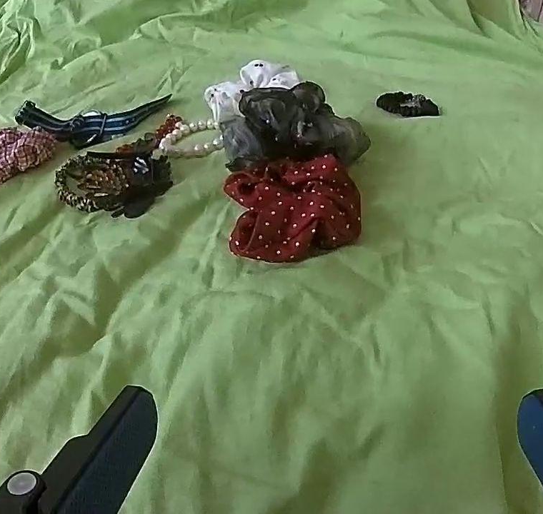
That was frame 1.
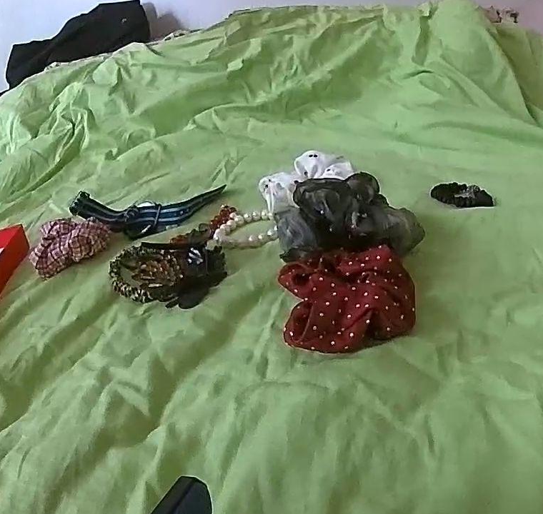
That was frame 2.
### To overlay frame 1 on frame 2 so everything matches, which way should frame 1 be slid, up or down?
down

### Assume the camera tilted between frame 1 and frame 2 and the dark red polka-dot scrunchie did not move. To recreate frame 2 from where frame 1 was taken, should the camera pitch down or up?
up

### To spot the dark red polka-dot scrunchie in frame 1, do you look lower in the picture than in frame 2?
no

